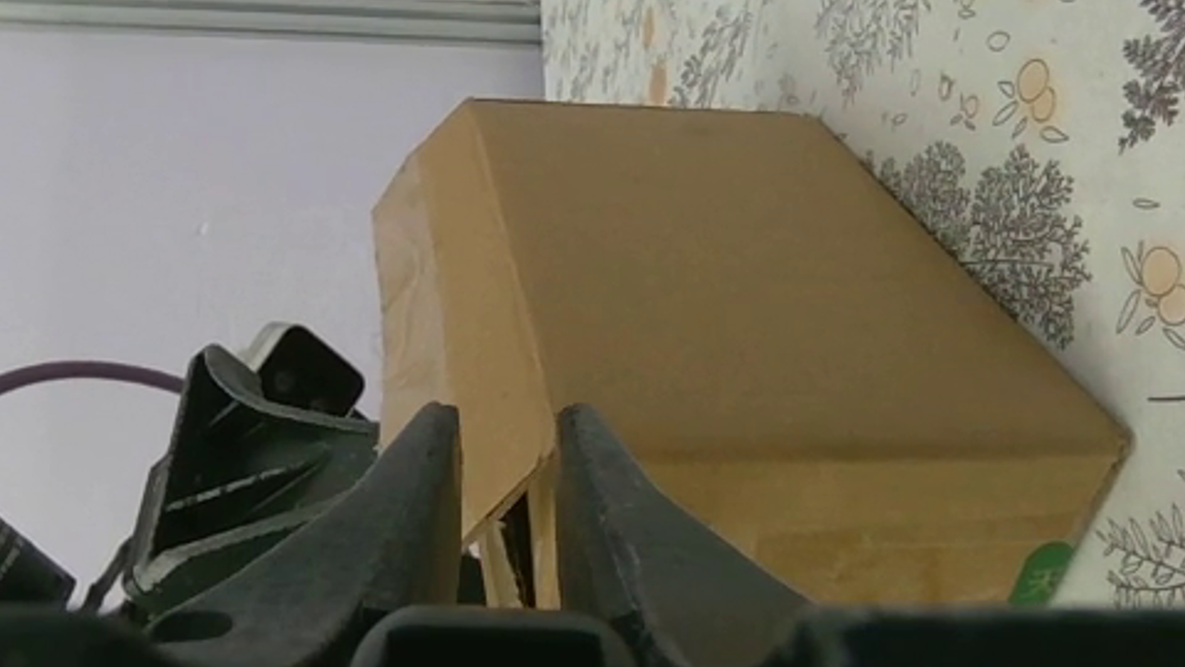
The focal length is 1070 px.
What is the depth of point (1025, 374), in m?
0.228
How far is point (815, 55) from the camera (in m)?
0.360
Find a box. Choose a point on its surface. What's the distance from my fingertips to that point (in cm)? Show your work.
Where the fingertips would meet: at (507, 428), depth ≈ 14.9 cm
Box: at (660, 265), depth ≈ 24.7 cm
Ahead = object depth − fingertip depth = 24.7 − 14.9 = 9.8 cm
Right of the fingertips ≈ 3.5 cm
Down from the fingertips ≈ -2.5 cm
Straight-line distance = √(ahead² + right² + down²) = √(9.8² + 3.5² + (-2.5)²) = 10.7 cm
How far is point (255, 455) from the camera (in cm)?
31.1
